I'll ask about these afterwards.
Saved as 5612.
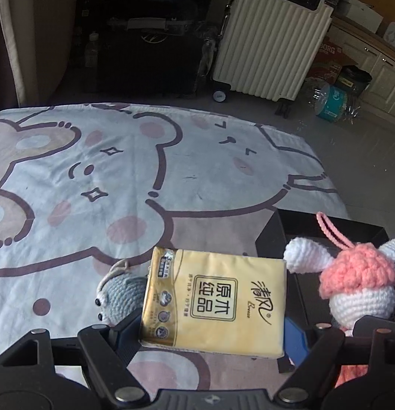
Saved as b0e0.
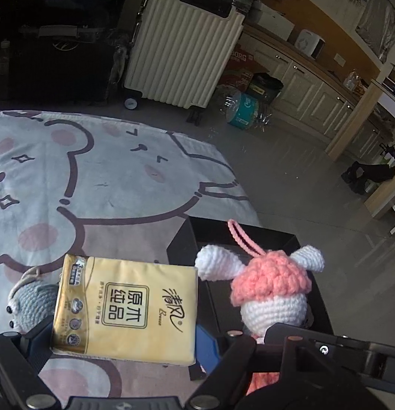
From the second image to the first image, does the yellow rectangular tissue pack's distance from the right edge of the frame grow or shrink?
shrink

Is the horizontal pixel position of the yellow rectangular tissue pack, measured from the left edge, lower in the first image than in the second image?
no

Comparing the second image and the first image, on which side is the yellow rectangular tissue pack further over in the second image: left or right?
left

